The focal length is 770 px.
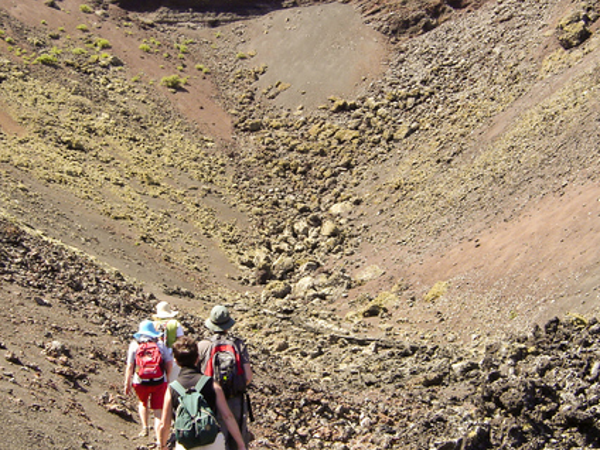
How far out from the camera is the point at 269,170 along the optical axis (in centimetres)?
3240

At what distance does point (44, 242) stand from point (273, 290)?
7.29 m

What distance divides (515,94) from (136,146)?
49.3 ft

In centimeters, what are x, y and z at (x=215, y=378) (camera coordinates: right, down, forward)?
(-66, 120, 592)

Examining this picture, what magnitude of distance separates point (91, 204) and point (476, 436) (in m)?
19.0

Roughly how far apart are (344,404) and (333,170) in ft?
63.7

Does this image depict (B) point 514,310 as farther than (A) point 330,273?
No

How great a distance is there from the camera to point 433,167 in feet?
86.0

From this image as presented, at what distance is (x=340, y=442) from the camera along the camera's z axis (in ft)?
33.1

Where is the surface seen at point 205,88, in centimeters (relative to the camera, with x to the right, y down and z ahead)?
(-498, -717, 4061)

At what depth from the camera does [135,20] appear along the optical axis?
46603 mm

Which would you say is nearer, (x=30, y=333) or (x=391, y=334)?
(x=30, y=333)

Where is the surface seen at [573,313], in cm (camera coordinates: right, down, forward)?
(512, 167, 1462)

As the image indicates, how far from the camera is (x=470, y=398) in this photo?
449 inches

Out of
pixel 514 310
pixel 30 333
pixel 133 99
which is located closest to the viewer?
pixel 30 333

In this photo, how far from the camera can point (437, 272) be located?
19806 mm

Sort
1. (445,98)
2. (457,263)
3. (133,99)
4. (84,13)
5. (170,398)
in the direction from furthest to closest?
1. (84,13)
2. (133,99)
3. (445,98)
4. (457,263)
5. (170,398)

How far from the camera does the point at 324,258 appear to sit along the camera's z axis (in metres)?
23.8

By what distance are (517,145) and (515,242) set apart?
5642 millimetres

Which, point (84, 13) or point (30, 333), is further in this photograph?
point (84, 13)

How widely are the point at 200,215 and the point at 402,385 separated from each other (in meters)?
15.7

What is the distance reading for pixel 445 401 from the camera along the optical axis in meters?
11.8

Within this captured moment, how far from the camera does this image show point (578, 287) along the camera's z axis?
15.6 metres
